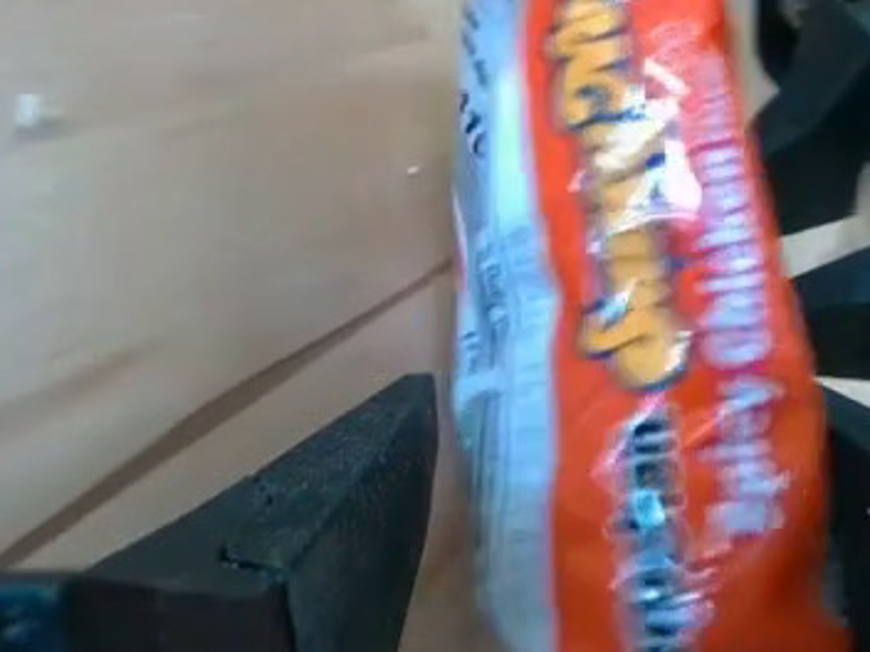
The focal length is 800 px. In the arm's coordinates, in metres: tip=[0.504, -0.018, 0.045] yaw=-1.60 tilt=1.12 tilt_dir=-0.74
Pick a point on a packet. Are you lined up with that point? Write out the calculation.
Packet: at (638, 287)
Spot straight below the gripper: (382, 446)
Offset right in the picture ≈ -0.022 m, ignoring height (the point only appears right of the landing spot because of the viewpoint)
Offset up in the picture ≈ 0.006 m
Picture right, in the arm's axes = (cos(yaw), sin(yaw)) = (cos(-1.60), sin(-1.60)) = (-0.029, -1.000)
Picture up, in the arm's axes = (-sin(yaw), cos(yaw)) = (1.000, -0.029)
Move = offset right × picture right + offset up × picture up = -0.022 × (-0.029, -1.000) + 0.006 × (1.000, -0.029) = (0.007, 0.022) m
New position = tip + move = (0.504, -0.018) + (0.007, 0.022) = (0.511, 0.004) m
Length of the move = √(0.007² + 0.022²) = 0.023 m
Lined up (within 0.02 m)? 0.023 ≥ 0.02, so no
